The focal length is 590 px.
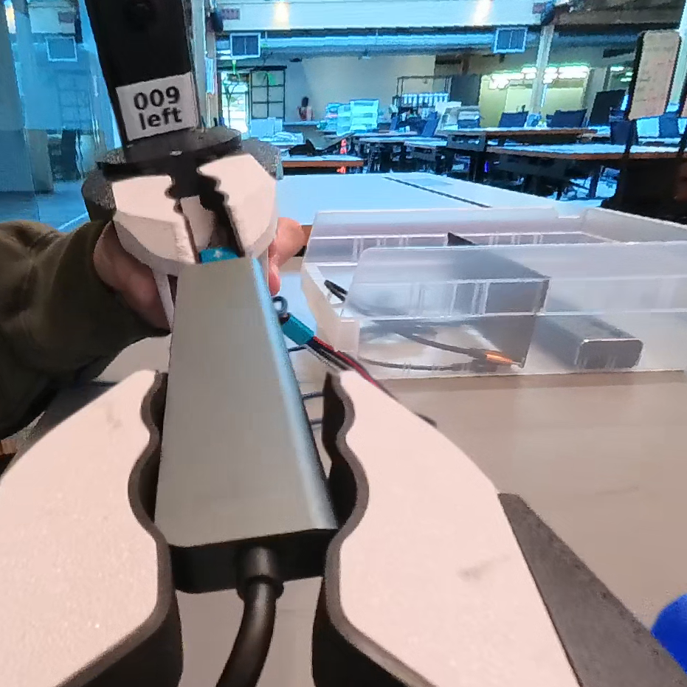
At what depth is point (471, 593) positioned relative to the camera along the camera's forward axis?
0.076m

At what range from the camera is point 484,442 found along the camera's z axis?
1.258 feet

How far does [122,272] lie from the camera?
0.312 m

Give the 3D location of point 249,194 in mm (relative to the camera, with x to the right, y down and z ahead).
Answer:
(-39, -55, 237)

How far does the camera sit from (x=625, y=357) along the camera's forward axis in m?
0.505

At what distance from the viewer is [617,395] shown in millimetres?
466

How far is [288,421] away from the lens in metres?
0.101

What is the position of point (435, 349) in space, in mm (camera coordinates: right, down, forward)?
(64, 11, 472)

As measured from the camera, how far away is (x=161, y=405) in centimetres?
10.5

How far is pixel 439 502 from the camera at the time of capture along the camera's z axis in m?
0.092

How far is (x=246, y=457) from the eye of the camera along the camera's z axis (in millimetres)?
92
